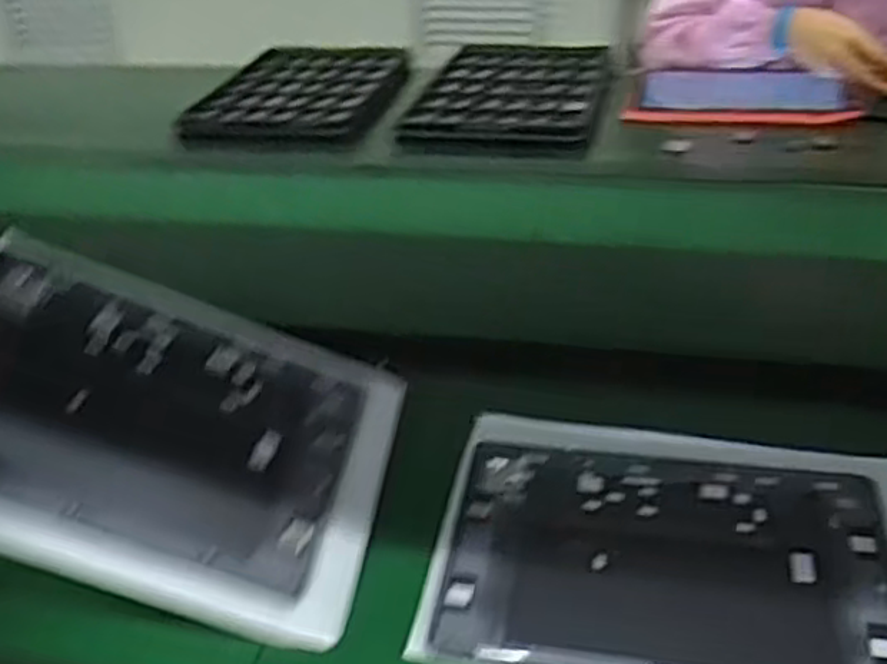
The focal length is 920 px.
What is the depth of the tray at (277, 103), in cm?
130.1
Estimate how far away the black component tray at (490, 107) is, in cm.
123.5
